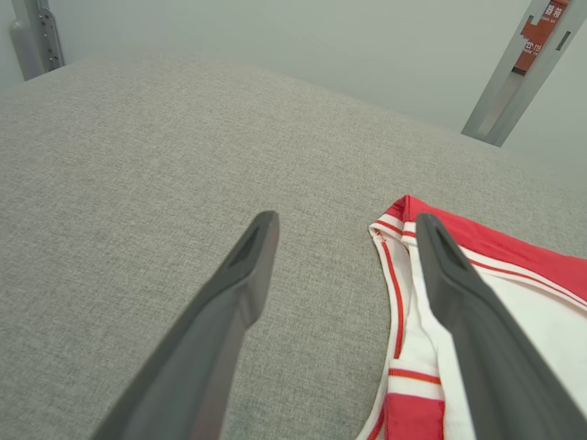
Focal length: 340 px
### delta depth the point at x=160, y=18 vs the point at x=380, y=306? Answer in millimetres. Roughly is fine. Digits only.
522

### delta depth the point at x=543, y=43 vs the point at x=27, y=224? Answer in millimetres. Roughly is fine. Digits only.
337

### delta depth the point at x=203, y=3 vs the point at x=45, y=119? Answer in millimetres. Roughly is fine. Digits only.
393

### What depth does the camera see the point at x=473, y=215 at? Answer in millimetres. Roughly is fine. Digits only.
284

